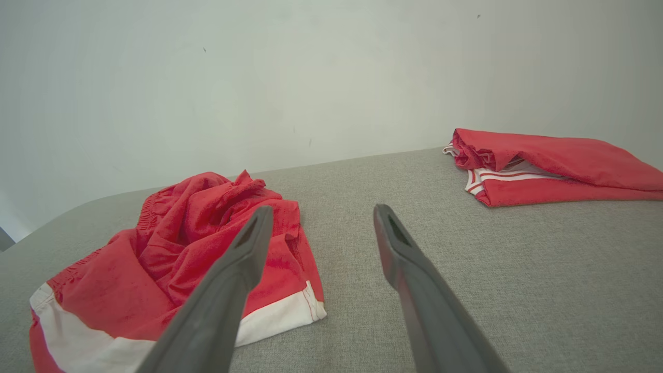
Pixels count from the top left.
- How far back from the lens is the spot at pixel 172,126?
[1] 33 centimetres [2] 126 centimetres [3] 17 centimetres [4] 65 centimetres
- 4
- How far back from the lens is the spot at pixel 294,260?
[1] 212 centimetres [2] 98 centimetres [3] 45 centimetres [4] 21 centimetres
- 4
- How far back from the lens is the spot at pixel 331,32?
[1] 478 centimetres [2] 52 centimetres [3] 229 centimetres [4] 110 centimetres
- 2
